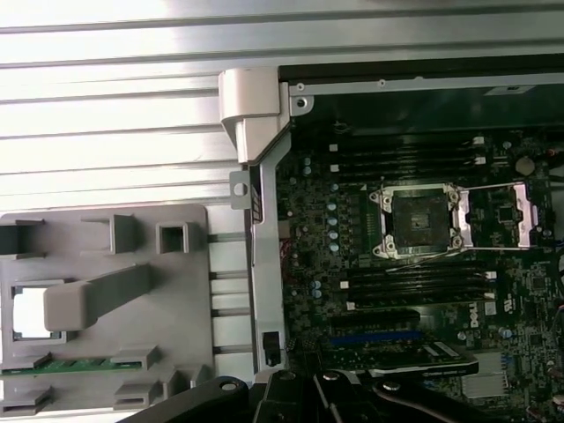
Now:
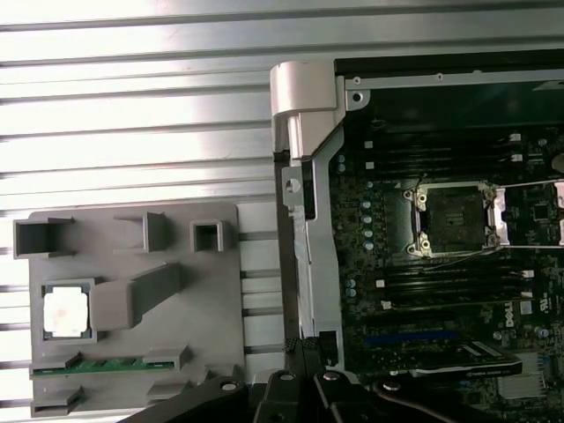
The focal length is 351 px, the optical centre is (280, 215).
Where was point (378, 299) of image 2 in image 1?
[344, 300]
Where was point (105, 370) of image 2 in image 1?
[73, 370]
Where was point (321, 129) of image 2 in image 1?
[265, 135]
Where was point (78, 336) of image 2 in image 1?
[48, 336]
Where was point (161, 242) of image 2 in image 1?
[130, 244]
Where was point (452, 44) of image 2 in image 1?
[420, 48]
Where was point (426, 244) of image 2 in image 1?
[392, 246]
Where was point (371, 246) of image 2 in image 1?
[336, 247]
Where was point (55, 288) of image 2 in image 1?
[24, 289]
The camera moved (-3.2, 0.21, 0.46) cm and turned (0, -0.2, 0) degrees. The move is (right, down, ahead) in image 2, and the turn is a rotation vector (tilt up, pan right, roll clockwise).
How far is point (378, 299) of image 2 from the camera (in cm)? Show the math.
Match in image 1: (344, 300)
Lens distortion: small
Without the rotation = (344, 300) rotated by (0, 0.2, 0) degrees = (345, 300)
Shift in x = 345 - 378 = -33 px
Pixels from centre = 345 - 280 = 65 px
Depth = (focal length × move right - pixels from centre × move ahead) / shift = (351 × (-3.2) - 65 × 0.46) / (-33) = (-1123.2 - 29.9) / (-33) = -1153.1 / (-33) = 34.9 cm
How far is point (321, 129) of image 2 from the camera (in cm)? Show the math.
Match in image 1: (265, 135)
Lens distortion: small
Without the rotation = (265, 135) rotated by (0, 0.2, 0) degrees = (266, 135)
Shift in x = 266 - 321 = -55 px
Pixels from centre = 266 - 280 = -14 px
Depth = (focal length × move right - pixels from centre × move ahead) / shift = (351 × (-3.2) - (-14) × 0.46) / (-55) = (-1123.2 - (-6.44)) / (-55) = -1116.76 / (-55) = 20.3 cm
